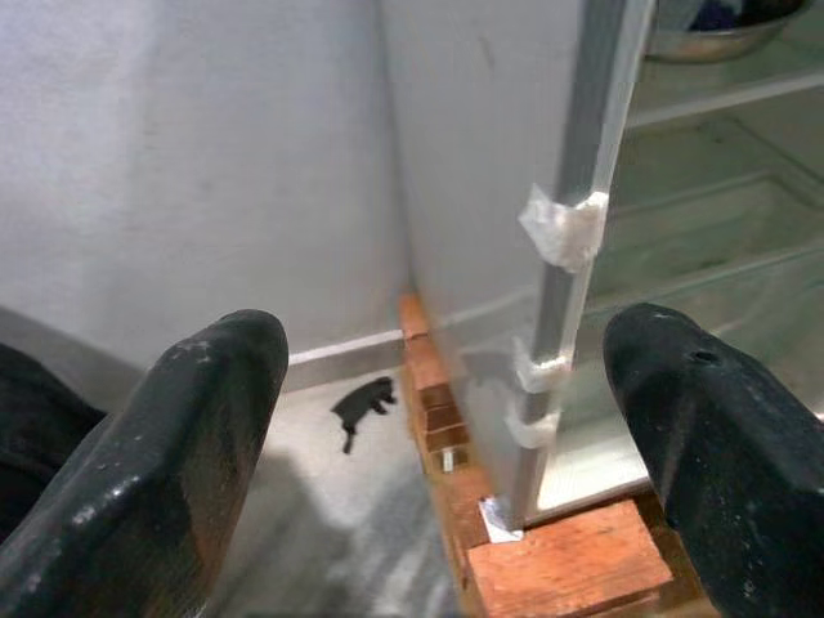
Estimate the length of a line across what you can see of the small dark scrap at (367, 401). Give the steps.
True size ≈ 12.5 cm
Endpoints: (342, 428), (389, 378)
Size in the image = √((389 − 342)² + (428 − 378)²) = 69 px
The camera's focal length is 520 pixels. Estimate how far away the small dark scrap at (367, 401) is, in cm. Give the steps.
Depth = focal length × true size ÷ size in the image = 520 × 12.5 ÷ 69 = 94.2 cm
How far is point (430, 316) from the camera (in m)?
0.749
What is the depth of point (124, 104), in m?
0.596
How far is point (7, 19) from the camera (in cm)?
51.6
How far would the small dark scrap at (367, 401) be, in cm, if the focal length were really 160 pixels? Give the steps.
Depth = focal length × true size ÷ size in the image = 160 × 12.5 ÷ 69 = 29.0 cm
